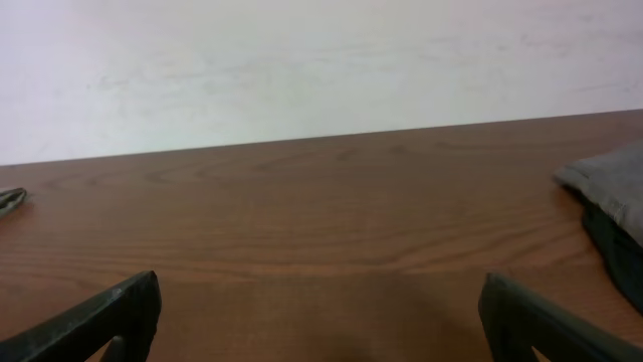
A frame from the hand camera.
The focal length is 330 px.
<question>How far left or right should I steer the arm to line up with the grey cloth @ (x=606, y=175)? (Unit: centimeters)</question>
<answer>About 31.1 cm to the right, I think.</answer>
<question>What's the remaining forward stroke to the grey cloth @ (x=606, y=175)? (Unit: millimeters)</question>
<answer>252 mm in the pointing direction.</answer>
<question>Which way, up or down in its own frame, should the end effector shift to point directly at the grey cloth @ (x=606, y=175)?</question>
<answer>Move the gripper down.</answer>
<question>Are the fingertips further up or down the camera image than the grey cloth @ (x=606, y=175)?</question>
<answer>In the camera image, the fingertips appear further down.</answer>
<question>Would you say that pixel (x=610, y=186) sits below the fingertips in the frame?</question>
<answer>No.</answer>
